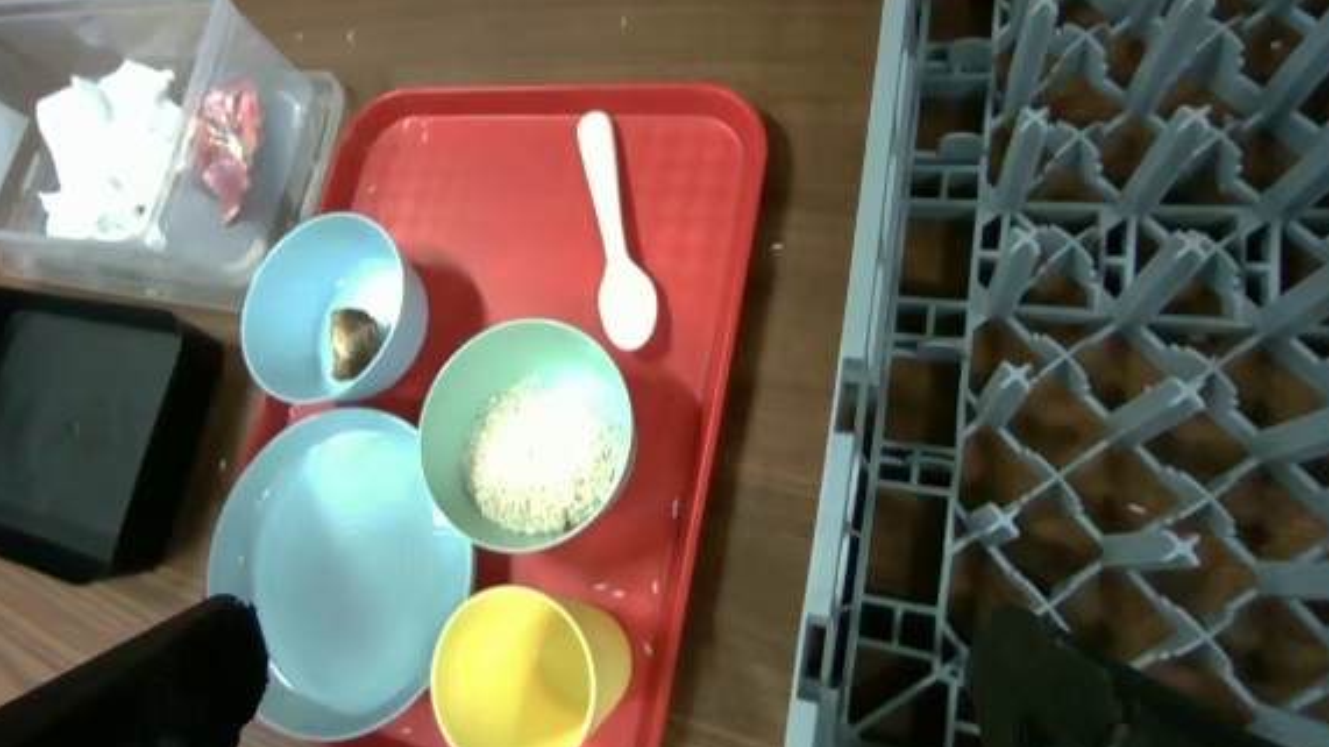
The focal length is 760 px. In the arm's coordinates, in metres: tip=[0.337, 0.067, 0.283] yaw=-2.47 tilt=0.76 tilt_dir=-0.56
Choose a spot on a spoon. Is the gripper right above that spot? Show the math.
Spoon: pixel (627, 289)
Spot straight below the gripper: (798, 595)
Error right in the picture ≈ -0.083 m
Error up in the picture ≈ 0.162 m
Picture right, in the arm's axes = (cos(yaw), sin(yaw)) = (cos(-2.47), sin(-2.47)) = (-0.783, -0.622)
Picture up, in the arm's axes = (-sin(yaw), cos(yaw)) = (0.622, -0.783)
Move = error right * picture right + error up * picture up = -0.083 * (-0.783, -0.622) + 0.162 * (0.622, -0.783) = (0.166, -0.075) m
New position = tip + move = (0.337, 0.067) + (0.166, -0.075) = (0.503, -0.008) m
Length of the move = sqrt(0.166^2 + (-0.075)^2) = 0.182 m
Lined up (within 0.02 m)? 0.182 >= 0.02, so no
